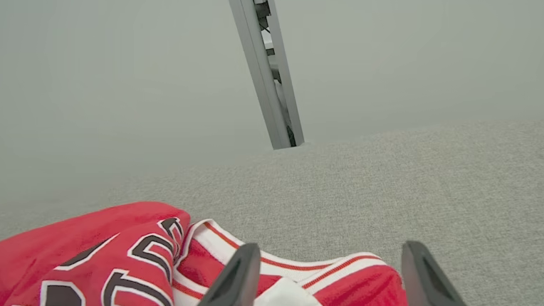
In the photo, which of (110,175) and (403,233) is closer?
(403,233)

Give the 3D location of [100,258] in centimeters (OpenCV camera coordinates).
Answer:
(-9.0, 5.7, 19.6)

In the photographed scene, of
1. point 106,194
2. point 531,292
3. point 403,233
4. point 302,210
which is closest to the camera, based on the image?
point 531,292

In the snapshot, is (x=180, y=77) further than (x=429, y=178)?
Yes

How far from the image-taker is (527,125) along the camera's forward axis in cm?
33.1

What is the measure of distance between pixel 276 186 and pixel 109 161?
50.8 cm

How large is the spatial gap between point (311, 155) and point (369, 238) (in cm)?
15.8

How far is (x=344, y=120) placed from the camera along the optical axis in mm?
646

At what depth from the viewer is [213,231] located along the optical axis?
261 millimetres

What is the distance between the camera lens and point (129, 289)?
6.92 inches

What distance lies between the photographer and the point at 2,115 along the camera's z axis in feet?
2.294

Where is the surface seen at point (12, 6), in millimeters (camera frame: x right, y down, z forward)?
(-390, -221, 608)

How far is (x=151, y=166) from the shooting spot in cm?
71.5

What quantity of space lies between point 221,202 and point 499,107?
1.767 feet

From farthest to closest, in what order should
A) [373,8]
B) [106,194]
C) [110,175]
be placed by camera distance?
[110,175], [373,8], [106,194]

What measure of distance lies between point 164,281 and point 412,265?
139 millimetres

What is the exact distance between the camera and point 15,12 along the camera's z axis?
0.613 metres

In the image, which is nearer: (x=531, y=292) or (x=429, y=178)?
(x=531, y=292)

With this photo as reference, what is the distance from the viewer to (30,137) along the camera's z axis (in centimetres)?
71.4

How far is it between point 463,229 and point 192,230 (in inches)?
7.41

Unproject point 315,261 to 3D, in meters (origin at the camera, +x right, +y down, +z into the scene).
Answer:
(0.027, 0.069, 0.216)

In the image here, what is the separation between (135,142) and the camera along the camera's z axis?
69.6cm

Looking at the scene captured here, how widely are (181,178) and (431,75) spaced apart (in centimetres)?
44.2
